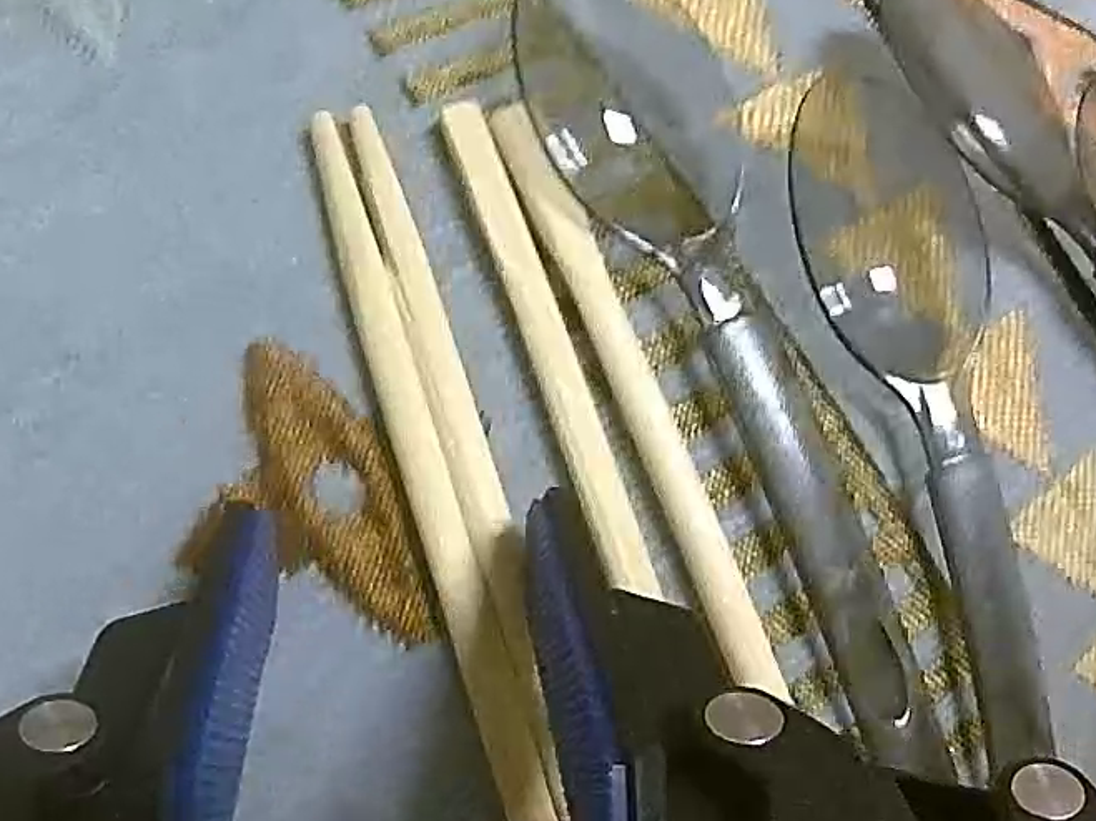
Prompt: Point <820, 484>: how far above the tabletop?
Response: 0.0 centimetres

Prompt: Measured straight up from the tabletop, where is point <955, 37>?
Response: 1.6 centimetres

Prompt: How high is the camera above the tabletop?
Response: 13.3 centimetres

